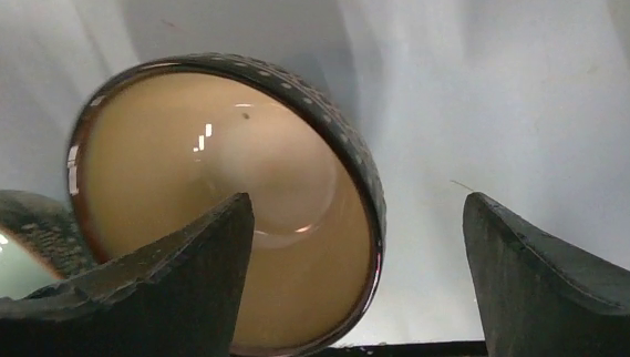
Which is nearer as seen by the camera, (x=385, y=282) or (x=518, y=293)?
(x=518, y=293)

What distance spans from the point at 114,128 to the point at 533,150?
0.15 meters

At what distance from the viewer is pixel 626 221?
0.17 m

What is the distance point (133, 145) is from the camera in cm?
17.5

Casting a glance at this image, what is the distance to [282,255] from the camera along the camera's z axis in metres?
0.20

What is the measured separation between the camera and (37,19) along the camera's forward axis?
0.22 m

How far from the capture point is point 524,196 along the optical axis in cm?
18.3

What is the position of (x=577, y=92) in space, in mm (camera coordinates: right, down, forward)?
(93, -30, 159)

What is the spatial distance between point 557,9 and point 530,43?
1.4 cm

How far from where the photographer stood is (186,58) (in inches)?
5.53

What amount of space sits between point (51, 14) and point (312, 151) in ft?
0.44

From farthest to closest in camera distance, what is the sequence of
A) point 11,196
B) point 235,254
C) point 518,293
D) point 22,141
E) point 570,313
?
point 22,141 → point 11,196 → point 235,254 → point 518,293 → point 570,313

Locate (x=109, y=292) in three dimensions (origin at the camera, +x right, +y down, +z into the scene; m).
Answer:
(-0.033, 0.018, 0.080)

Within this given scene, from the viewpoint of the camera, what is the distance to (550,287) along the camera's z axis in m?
0.08

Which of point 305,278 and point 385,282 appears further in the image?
point 385,282

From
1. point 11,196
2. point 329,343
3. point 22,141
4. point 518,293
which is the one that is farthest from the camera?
point 22,141

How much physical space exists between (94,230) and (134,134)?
3.9 cm

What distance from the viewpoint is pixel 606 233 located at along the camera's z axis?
0.587ft

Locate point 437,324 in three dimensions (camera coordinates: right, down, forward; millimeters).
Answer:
(59, 69, 226)

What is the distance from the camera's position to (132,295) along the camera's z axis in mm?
78

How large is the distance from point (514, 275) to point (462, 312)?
0.13 meters

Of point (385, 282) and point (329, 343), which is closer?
point (329, 343)

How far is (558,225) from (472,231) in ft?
0.23
